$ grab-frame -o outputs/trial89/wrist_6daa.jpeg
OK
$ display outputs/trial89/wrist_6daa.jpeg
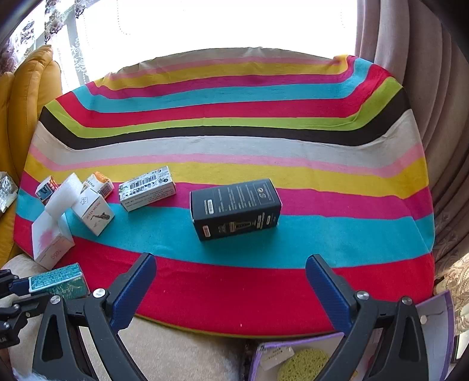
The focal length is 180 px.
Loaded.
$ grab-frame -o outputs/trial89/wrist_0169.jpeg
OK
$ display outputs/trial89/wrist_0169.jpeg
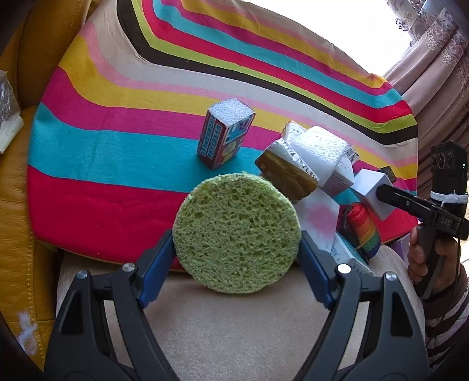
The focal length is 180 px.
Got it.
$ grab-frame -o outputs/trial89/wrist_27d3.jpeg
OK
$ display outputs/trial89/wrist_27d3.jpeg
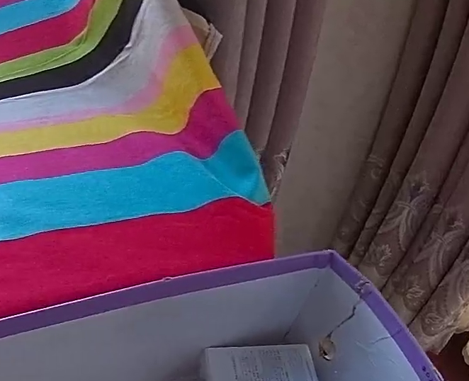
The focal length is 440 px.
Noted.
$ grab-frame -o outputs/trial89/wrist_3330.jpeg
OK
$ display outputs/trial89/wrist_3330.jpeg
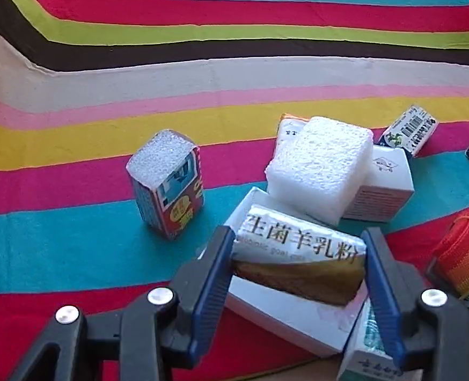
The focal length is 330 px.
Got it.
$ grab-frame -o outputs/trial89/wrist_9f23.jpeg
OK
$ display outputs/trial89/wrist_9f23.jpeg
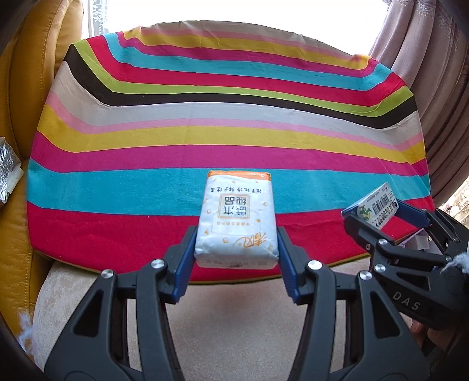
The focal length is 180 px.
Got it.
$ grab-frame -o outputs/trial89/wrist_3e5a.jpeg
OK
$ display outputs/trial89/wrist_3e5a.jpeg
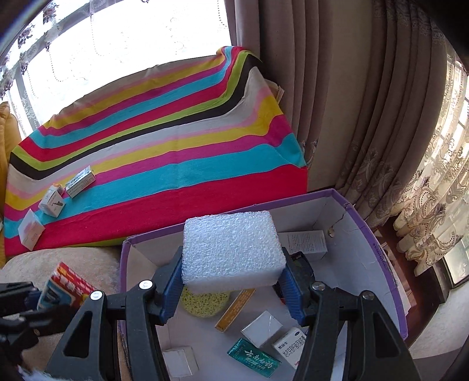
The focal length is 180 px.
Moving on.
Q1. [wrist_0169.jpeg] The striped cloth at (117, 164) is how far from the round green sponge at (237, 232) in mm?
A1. Straight-line distance, the round green sponge at (237, 232) to the striped cloth at (117, 164): 125 mm.

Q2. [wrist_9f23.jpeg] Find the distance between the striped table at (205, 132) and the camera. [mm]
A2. The camera is separated from the striped table at (205, 132) by 257 mm.

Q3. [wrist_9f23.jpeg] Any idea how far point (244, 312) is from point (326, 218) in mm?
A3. distance from point (244, 312) to point (326, 218) is roughly 137 mm

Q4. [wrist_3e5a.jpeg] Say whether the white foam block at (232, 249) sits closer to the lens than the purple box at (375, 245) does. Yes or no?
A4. yes

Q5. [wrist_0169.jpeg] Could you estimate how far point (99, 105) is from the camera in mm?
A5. The distance between the camera and point (99, 105) comes out to 156 mm.

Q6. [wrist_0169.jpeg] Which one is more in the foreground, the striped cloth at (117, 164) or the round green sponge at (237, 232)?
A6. Of the round green sponge at (237, 232) and the striped cloth at (117, 164), the one nearer the lens is the round green sponge.

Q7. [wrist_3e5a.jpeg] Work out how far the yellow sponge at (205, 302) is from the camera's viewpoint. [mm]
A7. In camera coordinates, the yellow sponge at (205, 302) has a depth of 235 mm.

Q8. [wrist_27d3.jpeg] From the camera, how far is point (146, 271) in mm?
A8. The estimated depth of point (146, 271) from the camera is 245 mm.

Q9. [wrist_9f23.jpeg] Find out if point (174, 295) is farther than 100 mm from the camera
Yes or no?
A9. no

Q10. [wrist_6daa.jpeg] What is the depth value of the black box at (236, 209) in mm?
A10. The black box at (236, 209) is at a depth of 161 mm.

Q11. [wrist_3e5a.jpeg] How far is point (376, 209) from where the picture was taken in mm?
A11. Along the camera's viewing axis, point (376, 209) is 665 mm out.

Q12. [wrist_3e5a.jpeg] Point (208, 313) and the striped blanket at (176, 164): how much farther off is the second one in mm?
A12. Taking point (208, 313) as the reference, the striped blanket at (176, 164) is farther away by 74 mm.

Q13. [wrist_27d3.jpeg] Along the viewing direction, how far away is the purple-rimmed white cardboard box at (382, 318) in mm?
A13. The distance from the camera to the purple-rimmed white cardboard box at (382, 318) is 261 mm.

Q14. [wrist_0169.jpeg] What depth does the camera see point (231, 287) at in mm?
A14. Seen from the camera, point (231, 287) lies at a depth of 102 mm.

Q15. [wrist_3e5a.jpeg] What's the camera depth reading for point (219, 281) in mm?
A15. The depth at point (219, 281) is 90 mm.

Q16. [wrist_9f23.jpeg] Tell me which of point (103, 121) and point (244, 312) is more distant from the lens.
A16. Comparing how far point (103, 121) and point (244, 312) are from the camera, the farther is point (103, 121).

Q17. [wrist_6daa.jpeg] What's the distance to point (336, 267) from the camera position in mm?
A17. The range from the camera to point (336, 267) is 153 mm.

